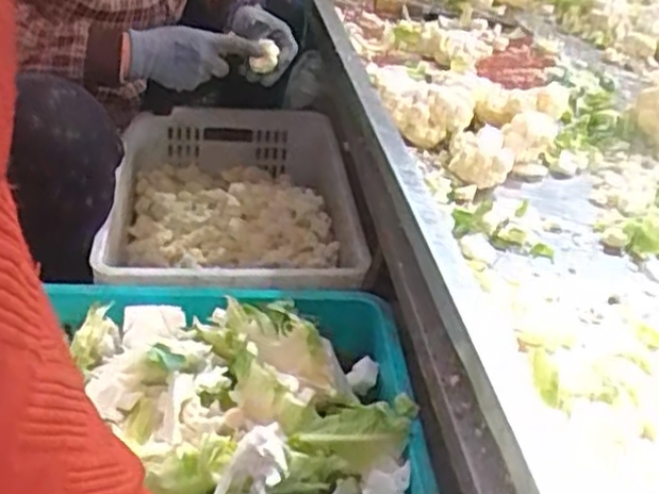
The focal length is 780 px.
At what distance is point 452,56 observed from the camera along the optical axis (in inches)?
48.38

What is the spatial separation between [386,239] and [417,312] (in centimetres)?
17.3

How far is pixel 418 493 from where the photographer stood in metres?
0.69

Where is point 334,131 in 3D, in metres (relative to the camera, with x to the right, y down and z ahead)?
(0.009, -0.201, 1.358)

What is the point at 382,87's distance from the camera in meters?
1.04

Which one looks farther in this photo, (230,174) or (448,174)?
(230,174)

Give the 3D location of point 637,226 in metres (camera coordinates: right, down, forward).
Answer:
(0.342, -0.023, 0.878)

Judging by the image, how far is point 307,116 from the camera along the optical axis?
1.39m

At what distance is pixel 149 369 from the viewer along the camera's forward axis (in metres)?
0.77

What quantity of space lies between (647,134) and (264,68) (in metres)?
0.53

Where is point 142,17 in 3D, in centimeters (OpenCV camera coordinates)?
(-27.6, -33.9, 114.5)

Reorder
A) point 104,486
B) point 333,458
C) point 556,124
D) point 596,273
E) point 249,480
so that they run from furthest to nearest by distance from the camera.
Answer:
point 556,124 → point 596,273 → point 333,458 → point 249,480 → point 104,486

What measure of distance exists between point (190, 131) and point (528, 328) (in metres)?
0.87

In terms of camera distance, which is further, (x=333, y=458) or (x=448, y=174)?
(x=448, y=174)

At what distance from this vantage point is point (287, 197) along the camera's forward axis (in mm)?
1238

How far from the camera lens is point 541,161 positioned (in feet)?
3.32

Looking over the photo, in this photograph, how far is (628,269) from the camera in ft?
2.76

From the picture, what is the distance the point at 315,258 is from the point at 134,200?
355 millimetres

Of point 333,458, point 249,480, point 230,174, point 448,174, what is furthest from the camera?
point 230,174

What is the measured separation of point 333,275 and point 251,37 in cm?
35.4

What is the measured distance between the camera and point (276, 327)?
85.0 centimetres

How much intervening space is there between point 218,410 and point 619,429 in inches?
14.81

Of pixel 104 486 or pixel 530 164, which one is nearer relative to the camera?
pixel 104 486
